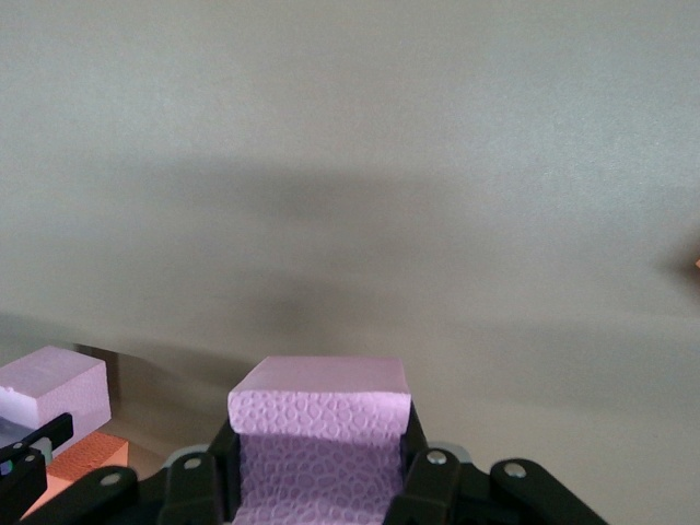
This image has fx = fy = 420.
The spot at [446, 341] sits 12.6 inches from the camera.
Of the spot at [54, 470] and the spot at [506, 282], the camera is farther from the spot at [54, 470].
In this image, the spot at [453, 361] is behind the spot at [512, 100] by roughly 1.9 inches.
